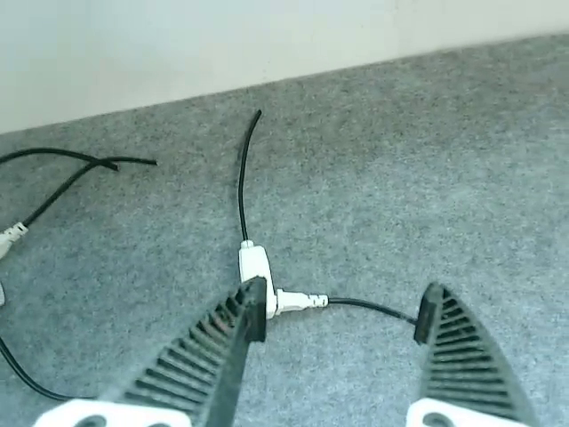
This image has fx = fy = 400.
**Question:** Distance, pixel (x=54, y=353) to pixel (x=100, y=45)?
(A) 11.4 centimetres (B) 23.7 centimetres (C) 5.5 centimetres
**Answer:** (B)

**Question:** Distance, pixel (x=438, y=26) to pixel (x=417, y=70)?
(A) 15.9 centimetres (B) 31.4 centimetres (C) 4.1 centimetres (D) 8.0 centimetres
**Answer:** (C)

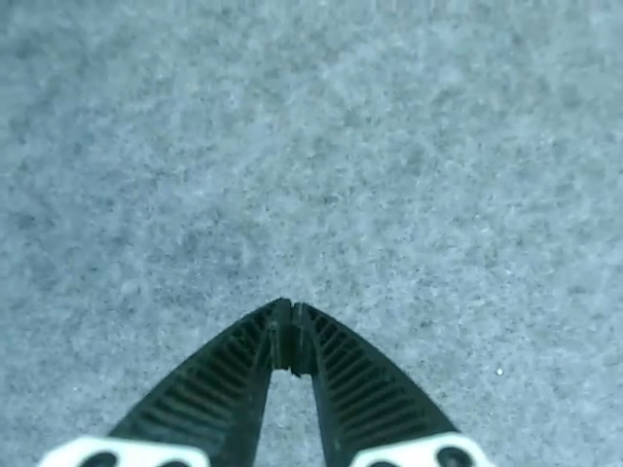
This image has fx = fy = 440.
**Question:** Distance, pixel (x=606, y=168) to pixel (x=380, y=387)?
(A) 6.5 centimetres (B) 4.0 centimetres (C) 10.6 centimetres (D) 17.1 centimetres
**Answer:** (C)

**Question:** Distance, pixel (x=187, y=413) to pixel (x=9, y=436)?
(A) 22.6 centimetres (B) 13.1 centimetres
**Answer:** (B)

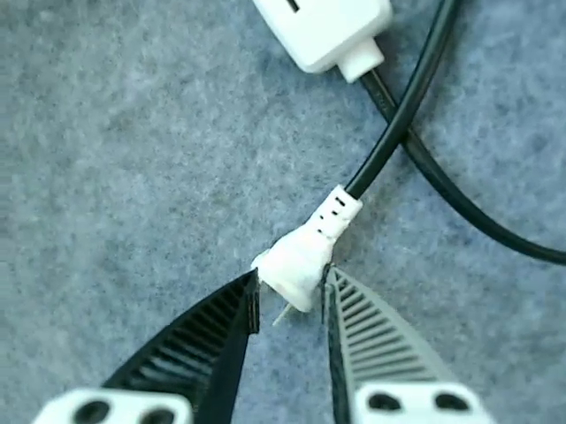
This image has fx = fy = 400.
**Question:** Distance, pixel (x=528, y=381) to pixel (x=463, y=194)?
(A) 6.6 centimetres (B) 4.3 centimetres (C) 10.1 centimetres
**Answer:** (A)

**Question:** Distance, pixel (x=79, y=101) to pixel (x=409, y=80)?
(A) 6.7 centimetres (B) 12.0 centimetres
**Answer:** (B)

